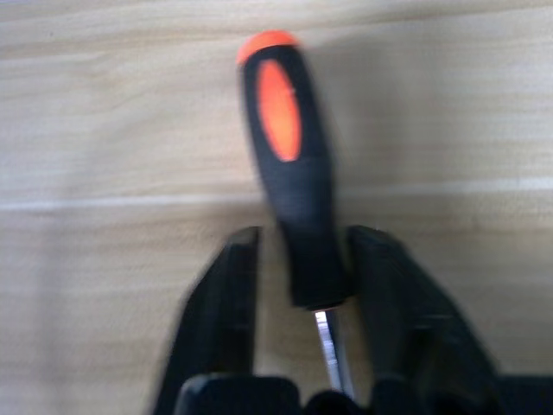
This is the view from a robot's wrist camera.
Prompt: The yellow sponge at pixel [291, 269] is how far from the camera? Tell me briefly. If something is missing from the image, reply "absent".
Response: absent

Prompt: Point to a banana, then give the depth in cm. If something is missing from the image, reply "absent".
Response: absent

